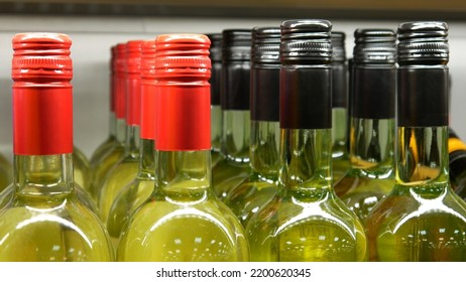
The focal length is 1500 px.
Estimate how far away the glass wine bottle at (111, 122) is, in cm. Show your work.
Edge pixels: (118, 43), (96, 163)
True span ≈ 9.7 cm
Span in the image = √((118 − 96)² + (163 − 43)²) = 122 px
Depth = focal length × true span / span in the image = 1500 × 9.7 / 122 = 119.3 cm
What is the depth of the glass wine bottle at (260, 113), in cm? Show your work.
Edge pixels: (279, 28), (245, 225)
True span ≈ 12.4 cm
Span in the image = √((279 − 245)² + (225 − 28)²) = 200 px
Depth = focal length × true span / span in the image = 1500 × 12.4 / 200 = 93.0 cm
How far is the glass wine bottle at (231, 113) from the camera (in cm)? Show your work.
Edge pixels: (236, 29), (223, 196)
True span ≈ 11.2 cm
Span in the image = √((236 − 223)² + (196 − 29)²) = 168 px
Depth = focal length × true span / span in the image = 1500 × 11.2 / 168 = 100.0 cm
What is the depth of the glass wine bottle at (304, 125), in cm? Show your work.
Edge pixels: (307, 19), (307, 260)
True span ≈ 13.5 cm
Span in the image = 260 − 19 = 241 px
Depth = focal length × true span / span in the image = 1500 × 13.5 / 241 = 84.0 cm
